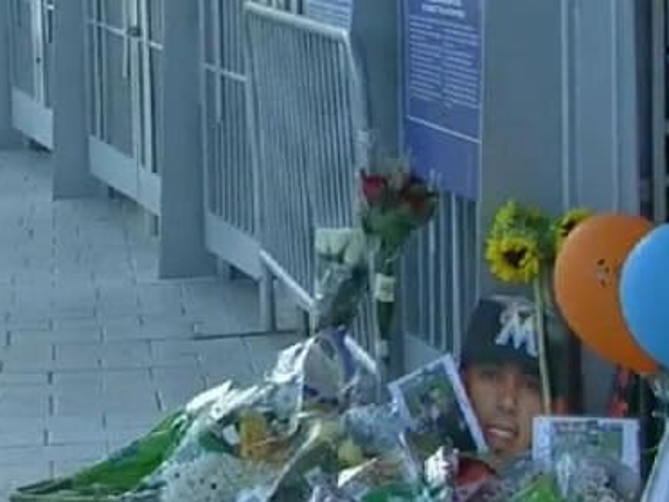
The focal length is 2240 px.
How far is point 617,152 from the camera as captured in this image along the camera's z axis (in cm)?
557

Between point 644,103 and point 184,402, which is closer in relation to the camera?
point 644,103

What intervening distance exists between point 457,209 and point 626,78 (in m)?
0.90

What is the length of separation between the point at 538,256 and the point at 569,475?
55cm

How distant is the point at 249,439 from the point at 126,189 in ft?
17.0

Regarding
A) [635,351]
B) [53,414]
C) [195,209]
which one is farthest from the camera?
[195,209]

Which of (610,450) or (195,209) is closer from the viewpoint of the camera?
(610,450)

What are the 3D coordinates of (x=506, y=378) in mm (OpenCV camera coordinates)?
(430, 319, 5638)

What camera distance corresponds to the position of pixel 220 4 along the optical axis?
8.84 m

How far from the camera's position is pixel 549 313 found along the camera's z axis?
558 centimetres

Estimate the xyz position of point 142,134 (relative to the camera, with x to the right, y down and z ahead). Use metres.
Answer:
(-0.89, -0.55, 10.44)

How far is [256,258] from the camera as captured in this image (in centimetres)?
853

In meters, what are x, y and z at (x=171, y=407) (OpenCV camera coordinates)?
(-0.52, 0.50, 7.16)

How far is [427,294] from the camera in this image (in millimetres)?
6603

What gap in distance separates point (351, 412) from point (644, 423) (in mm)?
746

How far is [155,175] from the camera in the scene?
10192 millimetres

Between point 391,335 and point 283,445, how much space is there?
0.95m

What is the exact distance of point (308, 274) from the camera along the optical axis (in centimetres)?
751

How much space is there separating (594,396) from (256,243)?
300cm

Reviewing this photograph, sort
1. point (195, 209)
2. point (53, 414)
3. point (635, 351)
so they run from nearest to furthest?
point (635, 351) → point (53, 414) → point (195, 209)

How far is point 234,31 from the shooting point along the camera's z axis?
28.5 ft

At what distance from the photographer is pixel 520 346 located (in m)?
5.61

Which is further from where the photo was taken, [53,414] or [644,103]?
[53,414]
